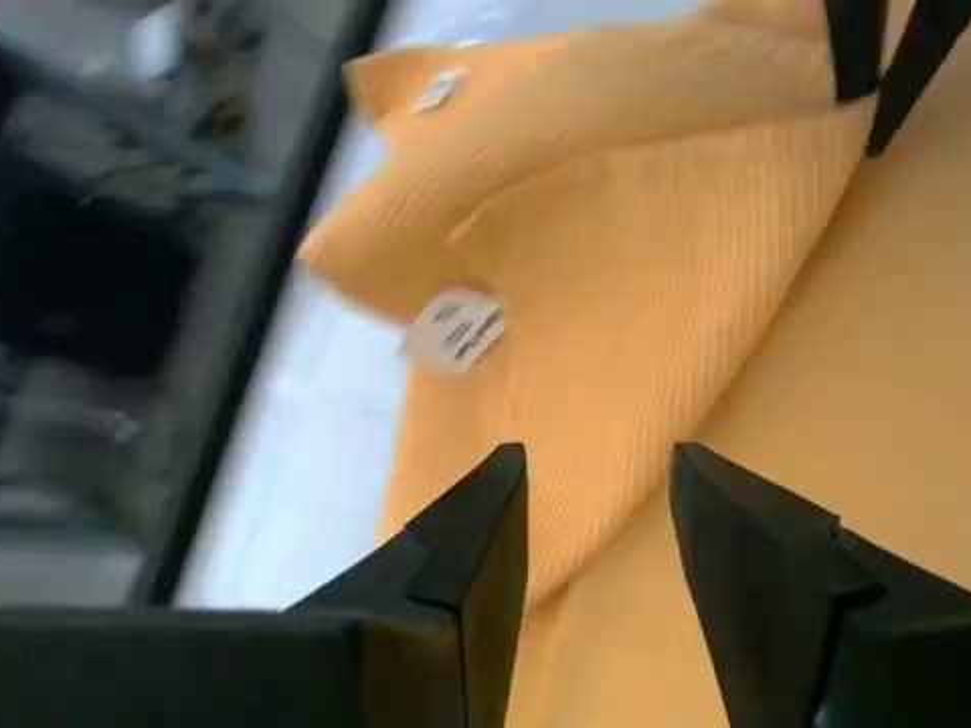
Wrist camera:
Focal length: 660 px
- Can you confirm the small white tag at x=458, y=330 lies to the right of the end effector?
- no
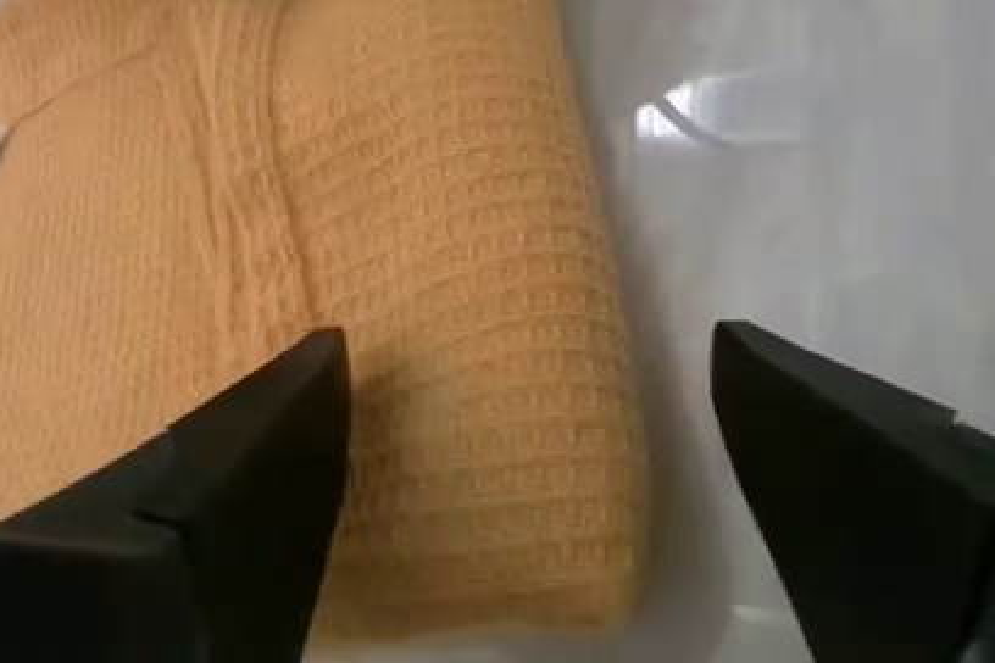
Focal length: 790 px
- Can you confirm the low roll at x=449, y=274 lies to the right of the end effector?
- no
